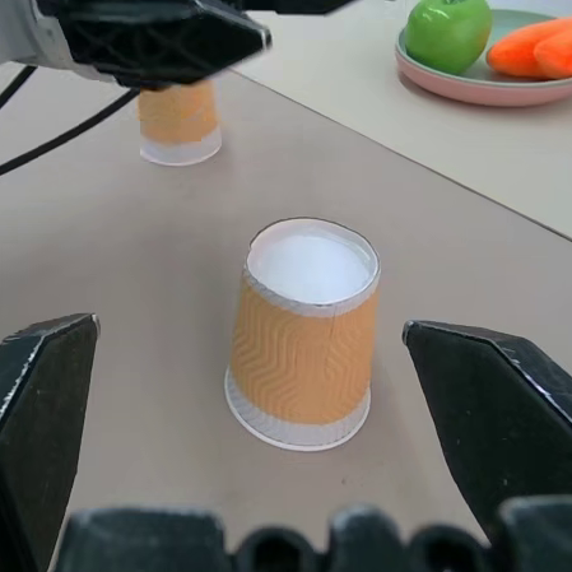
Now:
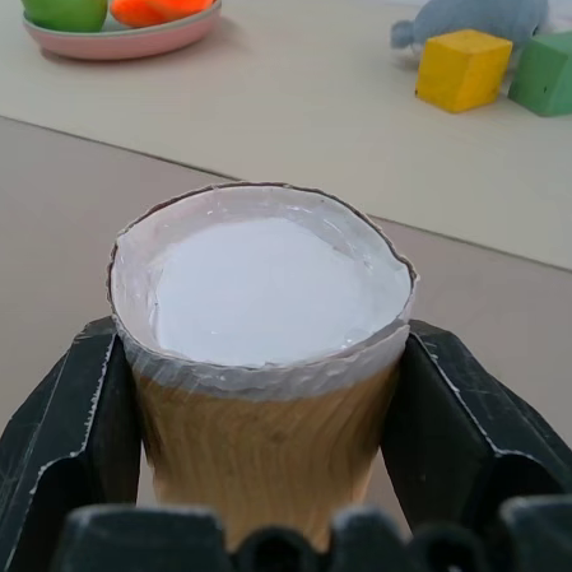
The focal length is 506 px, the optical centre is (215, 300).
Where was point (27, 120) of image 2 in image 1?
[403, 153]
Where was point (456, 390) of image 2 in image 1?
on the gripper
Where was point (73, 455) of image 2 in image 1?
on the gripper
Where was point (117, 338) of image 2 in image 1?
on the gripper
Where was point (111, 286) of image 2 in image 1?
moved
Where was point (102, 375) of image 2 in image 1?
on the gripper
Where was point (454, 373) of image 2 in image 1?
on the gripper
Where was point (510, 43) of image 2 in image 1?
out of view
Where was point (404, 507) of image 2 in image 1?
on the gripper
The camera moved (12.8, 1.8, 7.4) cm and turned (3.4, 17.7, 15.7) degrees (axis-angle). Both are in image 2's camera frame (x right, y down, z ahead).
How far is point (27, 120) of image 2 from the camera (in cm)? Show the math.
Same point in image 1: (403, 153)
Lens distortion: small
Without the rotation = (403, 153) rotated by (-3.4, -17.7, -15.7) degrees = (200, 170)
Disparity in x = 200 - 27 = 173 px
Pixels from centre = 200 - 215 = -15 px
Depth = (focal length · move right - pixels from centre · move ahead) / disparity = (506 · 12.8 - (-15) · 7.4) / 173 = (6476.8 - (-111)) / 173 = 6587.8 / 173 = 38.1 cm
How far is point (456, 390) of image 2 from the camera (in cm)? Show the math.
Same point in image 1: it moves with the camera, so can't triangulate
Depth by eye ≈ 6.7 cm
